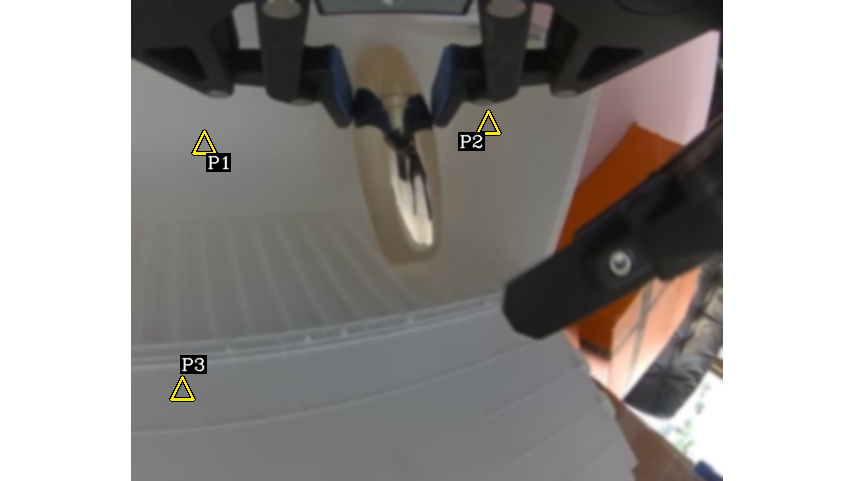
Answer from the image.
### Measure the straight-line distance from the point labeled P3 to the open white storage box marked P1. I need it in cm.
10.8 cm

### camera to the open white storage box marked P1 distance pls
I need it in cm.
14.4 cm

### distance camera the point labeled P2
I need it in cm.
19.5 cm

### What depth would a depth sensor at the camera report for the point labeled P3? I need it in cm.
8.8 cm

